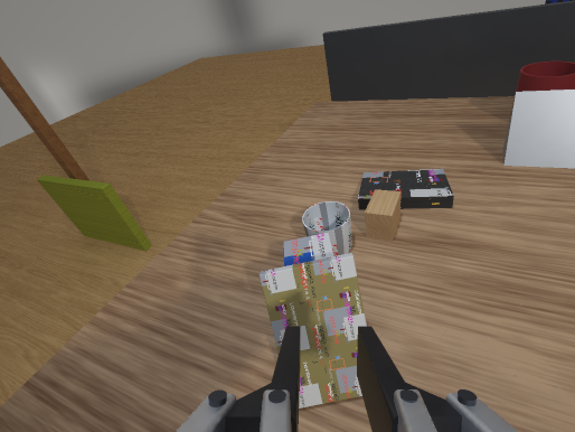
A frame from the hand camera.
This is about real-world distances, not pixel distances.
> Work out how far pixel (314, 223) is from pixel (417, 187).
about 163 mm
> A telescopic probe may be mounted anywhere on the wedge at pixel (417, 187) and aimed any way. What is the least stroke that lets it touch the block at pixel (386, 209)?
about 11 mm
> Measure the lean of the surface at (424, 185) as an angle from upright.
about 79°
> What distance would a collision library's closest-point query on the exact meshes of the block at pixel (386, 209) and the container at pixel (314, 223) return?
about 18 mm
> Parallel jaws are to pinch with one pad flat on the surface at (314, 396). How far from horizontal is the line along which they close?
about 30°
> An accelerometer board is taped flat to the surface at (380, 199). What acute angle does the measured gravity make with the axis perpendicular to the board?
about 0°
